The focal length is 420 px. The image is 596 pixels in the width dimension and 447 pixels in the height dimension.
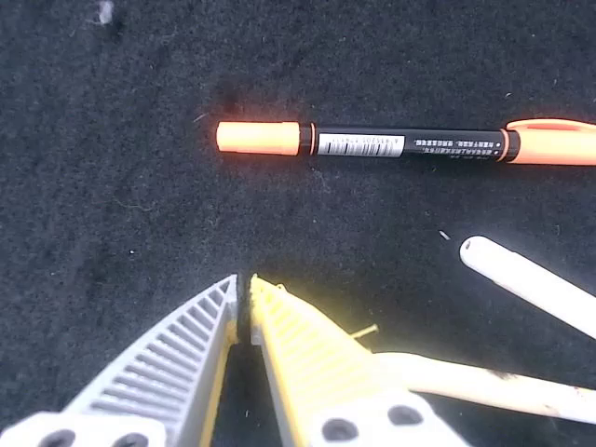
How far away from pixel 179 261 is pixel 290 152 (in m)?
0.055

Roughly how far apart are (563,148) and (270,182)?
105 millimetres

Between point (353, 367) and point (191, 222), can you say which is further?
point (191, 222)

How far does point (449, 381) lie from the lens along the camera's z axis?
0.454ft

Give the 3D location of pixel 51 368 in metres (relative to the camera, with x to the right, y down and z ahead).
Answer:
(-0.081, 0.052, 0.147)

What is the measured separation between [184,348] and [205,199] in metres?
0.066

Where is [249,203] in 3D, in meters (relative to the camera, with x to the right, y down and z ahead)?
(-0.014, -0.005, 0.153)

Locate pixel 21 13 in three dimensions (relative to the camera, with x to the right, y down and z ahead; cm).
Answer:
(-9.7, -7.5, 15.5)

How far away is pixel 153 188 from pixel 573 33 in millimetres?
173

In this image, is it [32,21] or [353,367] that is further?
[32,21]

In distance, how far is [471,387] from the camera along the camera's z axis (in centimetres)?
13.8

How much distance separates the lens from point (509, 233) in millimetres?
155

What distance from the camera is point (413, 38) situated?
0.529 ft

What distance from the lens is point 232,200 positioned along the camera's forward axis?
6.01 inches

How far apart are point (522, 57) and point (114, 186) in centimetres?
16.1

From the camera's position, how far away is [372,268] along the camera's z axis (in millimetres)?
152

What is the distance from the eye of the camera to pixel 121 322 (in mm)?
148

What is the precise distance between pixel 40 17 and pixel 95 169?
0.061 metres

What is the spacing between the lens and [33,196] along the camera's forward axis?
0.150 m

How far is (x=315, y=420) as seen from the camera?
0.077m
